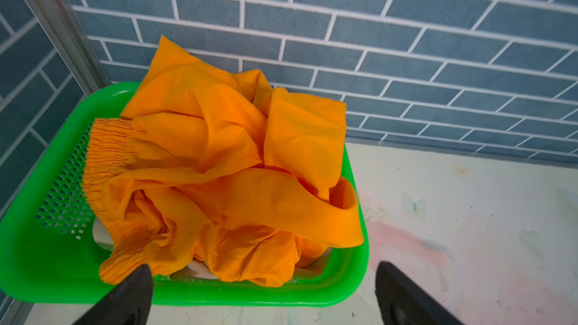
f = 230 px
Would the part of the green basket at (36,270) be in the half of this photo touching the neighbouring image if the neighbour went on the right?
No.
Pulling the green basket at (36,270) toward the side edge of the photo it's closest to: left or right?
Left.
